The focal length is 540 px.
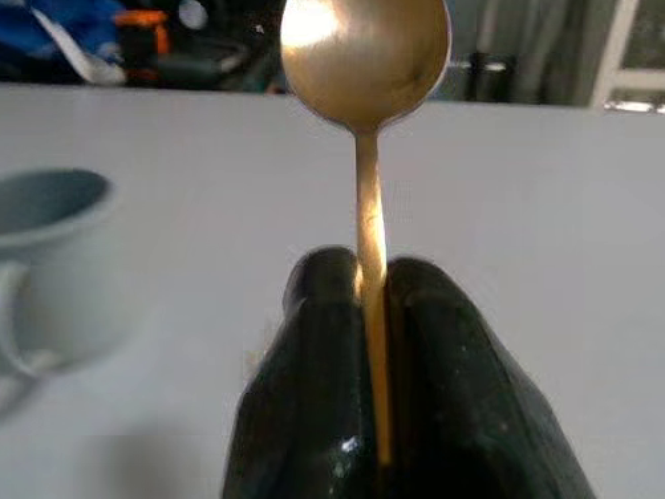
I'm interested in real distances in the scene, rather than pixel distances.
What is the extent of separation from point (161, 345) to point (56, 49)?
673 mm

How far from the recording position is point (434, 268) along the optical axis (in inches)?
3.57

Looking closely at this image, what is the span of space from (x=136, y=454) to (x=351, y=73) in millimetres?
180

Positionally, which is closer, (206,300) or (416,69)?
(416,69)

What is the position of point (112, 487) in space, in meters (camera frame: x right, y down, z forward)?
(-0.086, 0.092, 0.209)

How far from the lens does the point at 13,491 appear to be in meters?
0.207

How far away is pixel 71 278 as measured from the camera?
0.243 meters

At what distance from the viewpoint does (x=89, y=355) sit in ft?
0.880

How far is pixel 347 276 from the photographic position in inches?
3.36

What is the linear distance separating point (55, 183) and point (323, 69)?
211 millimetres

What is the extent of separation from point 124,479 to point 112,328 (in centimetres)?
8.7

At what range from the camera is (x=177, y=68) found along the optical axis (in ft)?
2.458

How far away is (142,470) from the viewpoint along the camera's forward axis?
215mm

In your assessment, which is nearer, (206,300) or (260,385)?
(260,385)

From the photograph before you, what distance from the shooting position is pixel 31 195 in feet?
0.924

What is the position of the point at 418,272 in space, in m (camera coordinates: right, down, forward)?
(0.014, 0.004, 0.088)

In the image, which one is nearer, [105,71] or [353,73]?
[353,73]
